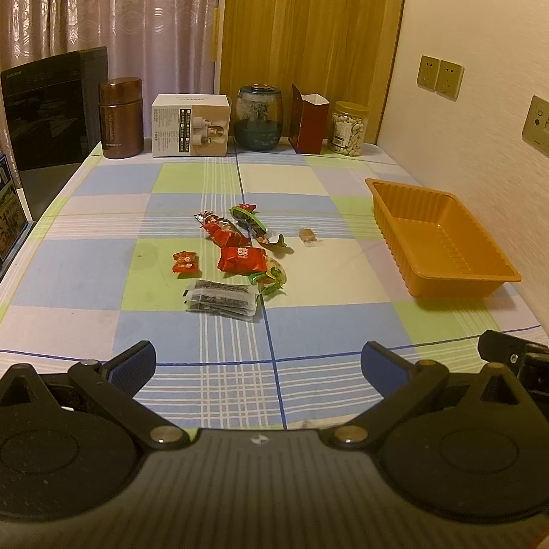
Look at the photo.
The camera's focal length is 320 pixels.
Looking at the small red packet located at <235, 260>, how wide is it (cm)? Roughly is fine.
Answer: Around 4 centimeters, I'd say.
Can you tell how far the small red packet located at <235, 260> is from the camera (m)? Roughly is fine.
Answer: About 0.41 meters.
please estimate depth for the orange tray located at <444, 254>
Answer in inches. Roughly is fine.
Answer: The depth is 19 inches.
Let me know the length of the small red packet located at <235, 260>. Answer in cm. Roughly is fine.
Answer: 6 centimeters.
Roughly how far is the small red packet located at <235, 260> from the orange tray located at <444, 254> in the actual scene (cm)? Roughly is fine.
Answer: The distance is about 37 centimeters.
